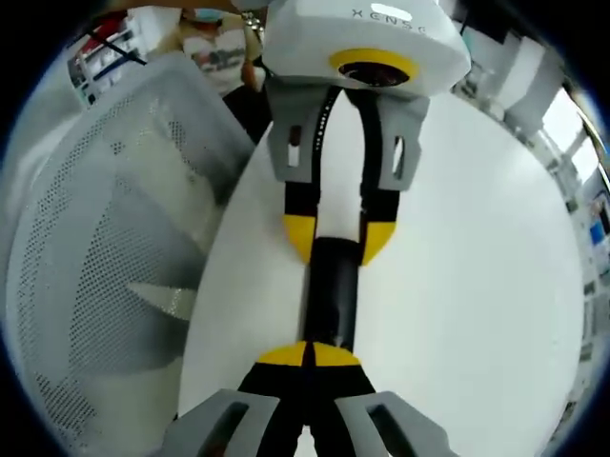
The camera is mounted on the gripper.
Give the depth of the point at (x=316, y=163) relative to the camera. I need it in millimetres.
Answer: Approx. 123 millimetres
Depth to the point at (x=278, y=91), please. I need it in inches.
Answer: Approx. 3.4 inches
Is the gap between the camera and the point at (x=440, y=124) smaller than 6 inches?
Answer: Nope
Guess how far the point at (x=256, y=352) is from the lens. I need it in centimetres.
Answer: Approx. 14.0 centimetres
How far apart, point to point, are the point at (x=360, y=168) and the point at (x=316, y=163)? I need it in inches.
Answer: Approx. 4.2 inches
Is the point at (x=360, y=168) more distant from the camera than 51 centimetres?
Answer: Nope
